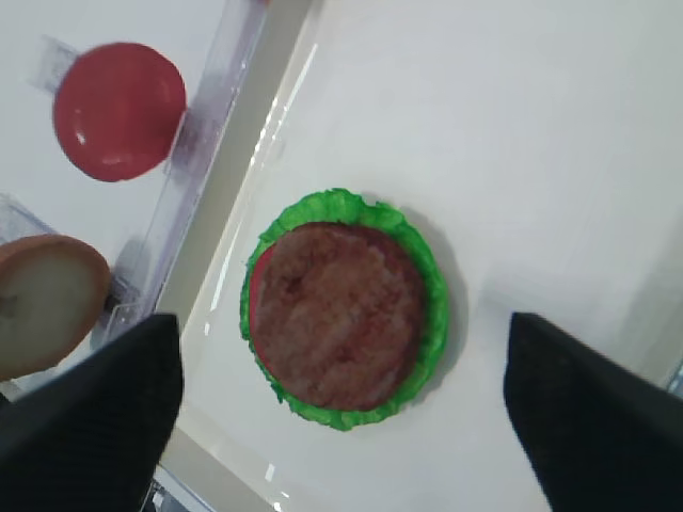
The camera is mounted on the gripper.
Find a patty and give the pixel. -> (338,315)
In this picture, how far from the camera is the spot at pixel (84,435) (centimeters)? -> 8.0cm.
